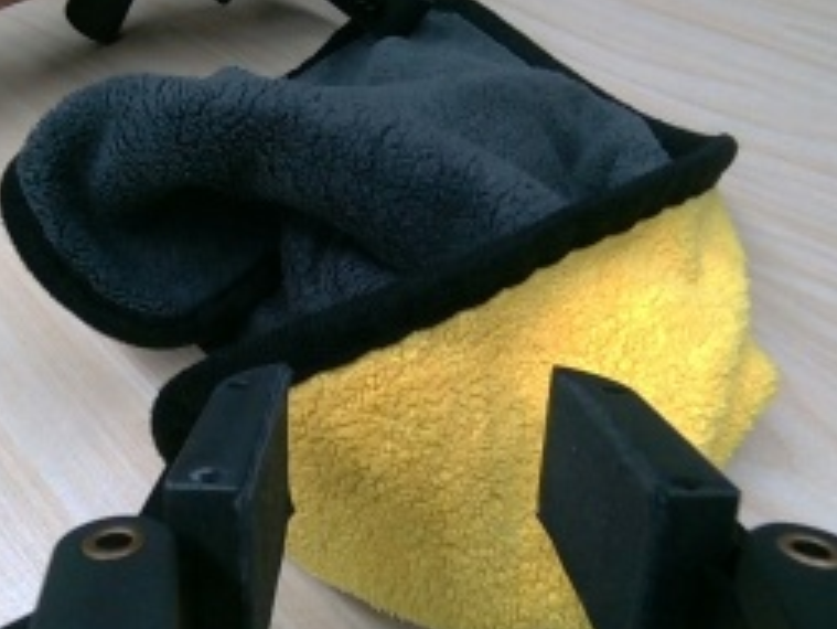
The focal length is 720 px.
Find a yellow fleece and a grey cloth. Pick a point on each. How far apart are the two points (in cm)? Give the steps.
Yellow fleece: at (418, 422), depth: about 13.3 cm
Grey cloth: at (335, 177), depth: about 15.9 cm
Offset in the image plane: about 5.4 cm
Depth offset = 15.9 - 13.3 = 2.6 cm
Total distance = sqrt(offset in the image plane^2 + depth offset^2) = sqrt(5.4^2 + 2.6^2) = 6.0 cm
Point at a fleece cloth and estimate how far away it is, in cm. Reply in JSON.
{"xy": [306, 216], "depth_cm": 17.7}
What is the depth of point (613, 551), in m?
0.076
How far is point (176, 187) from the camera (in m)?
0.172
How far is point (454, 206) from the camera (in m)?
0.157
